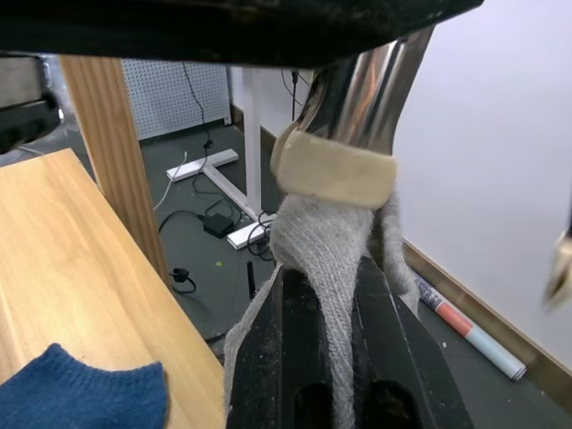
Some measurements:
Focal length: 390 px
Find the distance between the point at column 69, row 312 and the camera. Give it in cm.
28 cm
Give me the range from the camera to the metal clip at pixel column 339, row 164. Give it in cm.
8 cm
Find the distance between the point at column 173, row 384 and the camera. Give it in cm.
24 cm
Tell me if the point at column 472, row 305 is farther away than the point at column 316, row 86.
yep
Estimate how far from the lens the point at column 351, row 426 is. Give it in cm.
6 cm
